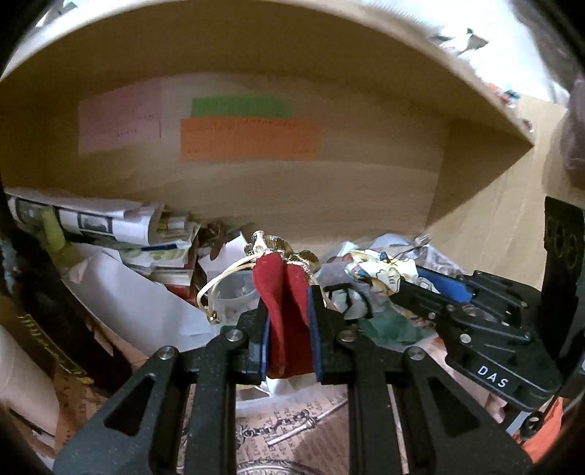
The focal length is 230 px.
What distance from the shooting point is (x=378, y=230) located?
45.6cm

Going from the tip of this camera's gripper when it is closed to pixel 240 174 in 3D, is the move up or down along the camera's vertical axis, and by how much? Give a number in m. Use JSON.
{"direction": "up", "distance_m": 0.125}

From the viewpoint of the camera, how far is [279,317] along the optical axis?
0.093m

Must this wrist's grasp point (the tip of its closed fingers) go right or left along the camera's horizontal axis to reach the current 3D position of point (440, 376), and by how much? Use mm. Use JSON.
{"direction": "right", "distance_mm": 49}

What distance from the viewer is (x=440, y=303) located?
113 millimetres

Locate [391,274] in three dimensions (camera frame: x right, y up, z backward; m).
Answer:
(0.065, -0.025, -0.135)

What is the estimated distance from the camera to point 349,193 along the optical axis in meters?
0.389

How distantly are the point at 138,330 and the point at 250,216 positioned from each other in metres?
0.238

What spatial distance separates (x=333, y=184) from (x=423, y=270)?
25.0 centimetres

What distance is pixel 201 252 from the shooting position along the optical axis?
0.962 feet

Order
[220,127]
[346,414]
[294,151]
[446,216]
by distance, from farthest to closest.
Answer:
[446,216], [294,151], [220,127], [346,414]

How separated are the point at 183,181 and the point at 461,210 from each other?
53.2 cm

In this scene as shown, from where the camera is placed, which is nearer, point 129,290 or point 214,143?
point 129,290

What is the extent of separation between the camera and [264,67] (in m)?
0.227

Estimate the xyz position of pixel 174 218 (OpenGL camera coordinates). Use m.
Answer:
(-0.165, 0.025, -0.287)

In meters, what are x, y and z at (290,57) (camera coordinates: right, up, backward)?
(-0.002, 0.198, -0.192)

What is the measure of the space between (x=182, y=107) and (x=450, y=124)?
1.715ft

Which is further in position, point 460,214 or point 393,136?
point 460,214

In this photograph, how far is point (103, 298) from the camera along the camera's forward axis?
0.547ft

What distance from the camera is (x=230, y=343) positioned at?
0.074 metres

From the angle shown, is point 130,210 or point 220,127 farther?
point 220,127

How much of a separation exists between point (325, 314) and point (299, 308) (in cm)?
1.8

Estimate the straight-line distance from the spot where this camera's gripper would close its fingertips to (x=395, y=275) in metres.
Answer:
0.069

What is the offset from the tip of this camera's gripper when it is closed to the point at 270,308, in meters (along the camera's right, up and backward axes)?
(-0.009, 0.002, 0.035)

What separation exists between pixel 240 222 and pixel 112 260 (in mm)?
212

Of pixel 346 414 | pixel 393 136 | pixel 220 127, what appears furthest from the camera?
pixel 393 136

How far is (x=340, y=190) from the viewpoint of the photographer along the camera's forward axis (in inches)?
15.04
